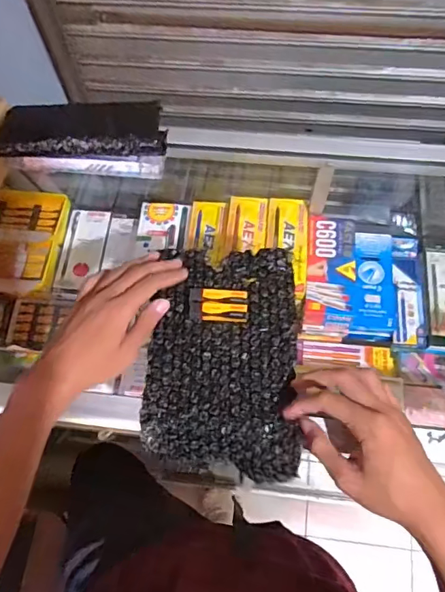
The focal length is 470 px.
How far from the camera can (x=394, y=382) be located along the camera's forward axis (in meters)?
0.65

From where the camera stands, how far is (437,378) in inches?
25.89

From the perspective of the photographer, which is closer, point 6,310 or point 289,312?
point 289,312

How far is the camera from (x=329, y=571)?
502 millimetres

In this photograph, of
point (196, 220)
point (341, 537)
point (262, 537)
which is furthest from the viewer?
point (341, 537)

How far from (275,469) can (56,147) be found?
16.41 inches

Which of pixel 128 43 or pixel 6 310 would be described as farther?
pixel 128 43

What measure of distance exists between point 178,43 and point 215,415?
72.6cm

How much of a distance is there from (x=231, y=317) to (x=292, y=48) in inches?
24.97

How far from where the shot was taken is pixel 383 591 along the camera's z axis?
122.8 centimetres

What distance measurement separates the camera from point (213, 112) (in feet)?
3.31

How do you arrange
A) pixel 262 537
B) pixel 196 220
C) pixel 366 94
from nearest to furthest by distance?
pixel 262 537, pixel 196 220, pixel 366 94

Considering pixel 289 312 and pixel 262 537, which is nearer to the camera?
pixel 289 312

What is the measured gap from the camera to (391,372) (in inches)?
26.61

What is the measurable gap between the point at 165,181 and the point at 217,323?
14.31 inches

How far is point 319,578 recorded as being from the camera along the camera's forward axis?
46.8cm

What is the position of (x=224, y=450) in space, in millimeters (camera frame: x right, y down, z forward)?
(2, 147, 443)

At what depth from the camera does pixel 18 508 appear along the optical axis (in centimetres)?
39.6

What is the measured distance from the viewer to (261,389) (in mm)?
458

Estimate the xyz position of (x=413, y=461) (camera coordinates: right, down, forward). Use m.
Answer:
(0.158, 0.137, 0.385)

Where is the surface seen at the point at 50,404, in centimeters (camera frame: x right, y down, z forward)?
(-15.1, 9.6, 40.7)

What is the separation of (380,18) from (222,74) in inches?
11.81

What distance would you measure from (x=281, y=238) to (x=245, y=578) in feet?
1.39
